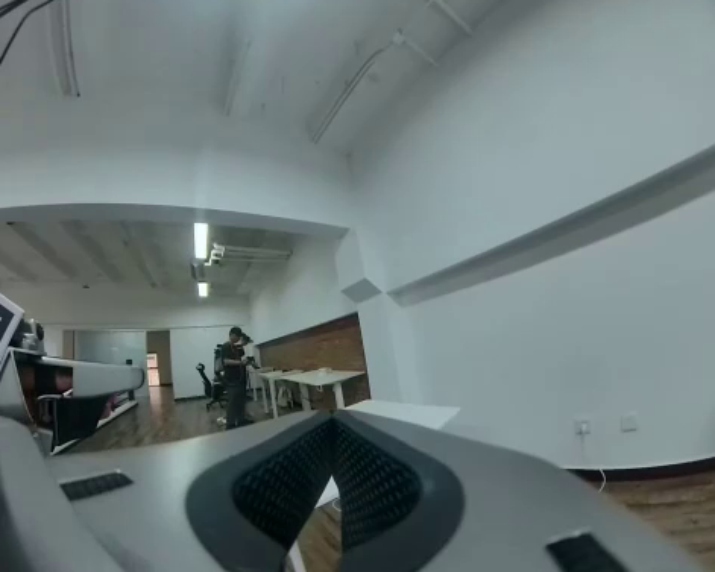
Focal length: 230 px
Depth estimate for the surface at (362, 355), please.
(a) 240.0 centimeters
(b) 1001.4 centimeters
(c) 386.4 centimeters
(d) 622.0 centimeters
a
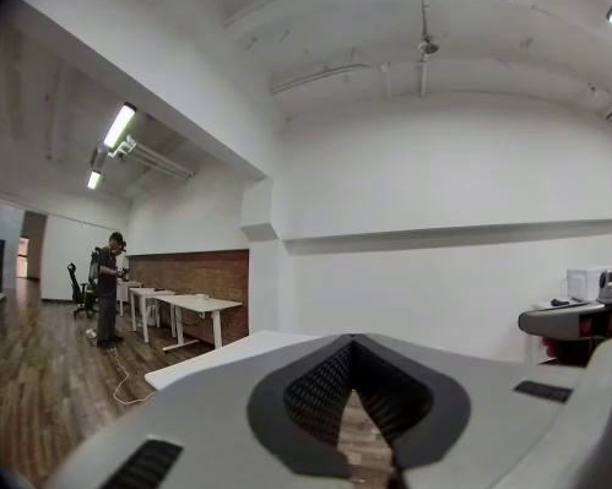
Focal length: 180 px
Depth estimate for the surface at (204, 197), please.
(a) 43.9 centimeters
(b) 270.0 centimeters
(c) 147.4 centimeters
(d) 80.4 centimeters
b
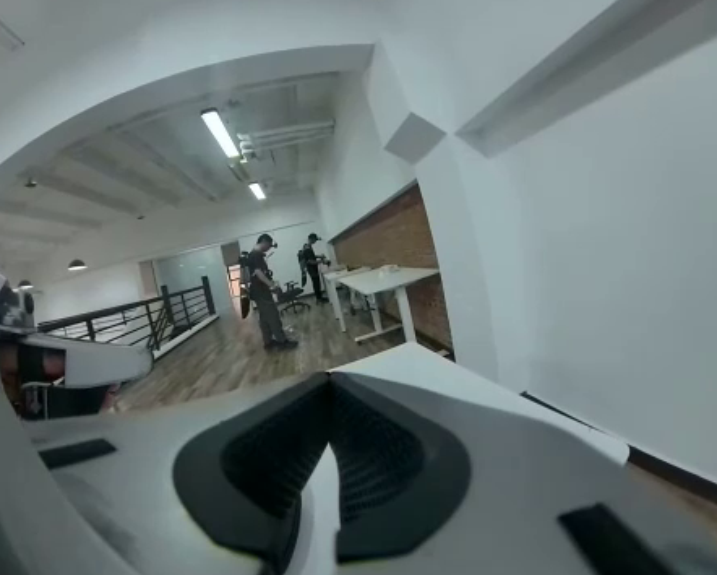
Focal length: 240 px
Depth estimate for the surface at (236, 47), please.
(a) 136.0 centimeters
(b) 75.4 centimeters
b
